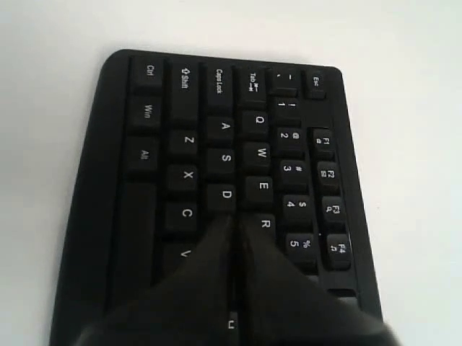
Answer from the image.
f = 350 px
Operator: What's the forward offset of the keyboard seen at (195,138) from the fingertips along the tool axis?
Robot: 72 mm.
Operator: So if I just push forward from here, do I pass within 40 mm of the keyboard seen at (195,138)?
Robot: Yes.
